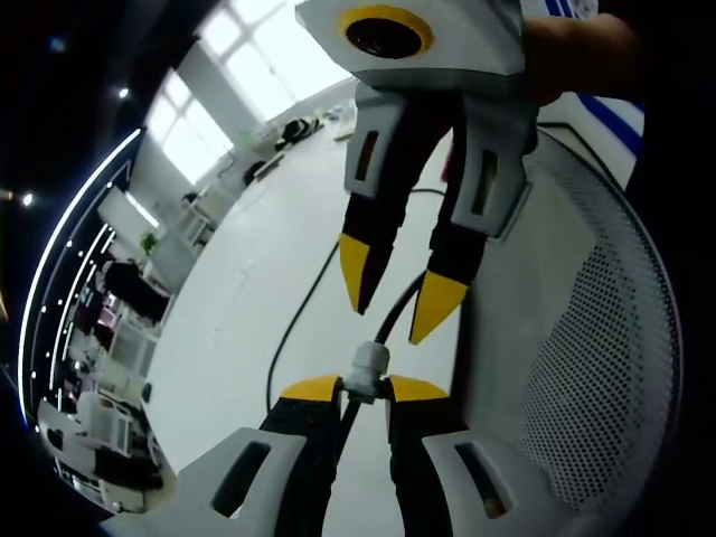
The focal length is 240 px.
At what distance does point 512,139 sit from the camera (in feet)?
0.211

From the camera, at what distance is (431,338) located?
305mm

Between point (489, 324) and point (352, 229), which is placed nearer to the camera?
point (352, 229)

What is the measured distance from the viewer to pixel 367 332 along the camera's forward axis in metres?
0.358

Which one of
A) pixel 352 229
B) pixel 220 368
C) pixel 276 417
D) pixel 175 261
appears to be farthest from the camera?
pixel 175 261

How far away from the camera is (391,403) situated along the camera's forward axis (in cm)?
8.6

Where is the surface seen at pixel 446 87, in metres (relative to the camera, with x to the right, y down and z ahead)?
(0.034, -0.073, 0.069)

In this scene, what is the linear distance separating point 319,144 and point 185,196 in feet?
9.324

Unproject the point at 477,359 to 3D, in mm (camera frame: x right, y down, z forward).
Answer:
(146, 113, 259)

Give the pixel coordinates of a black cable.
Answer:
(394,319)

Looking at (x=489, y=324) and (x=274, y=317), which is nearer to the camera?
(x=489, y=324)

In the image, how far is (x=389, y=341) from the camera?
0.331 meters

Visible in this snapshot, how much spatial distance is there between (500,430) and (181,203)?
3.683 metres

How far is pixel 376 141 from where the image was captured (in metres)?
0.101

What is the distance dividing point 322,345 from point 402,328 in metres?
0.139

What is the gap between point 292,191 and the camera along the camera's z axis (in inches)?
32.72

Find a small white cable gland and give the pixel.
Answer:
(367, 367)

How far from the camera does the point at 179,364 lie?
571 millimetres

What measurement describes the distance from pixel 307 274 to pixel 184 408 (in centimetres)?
55.3
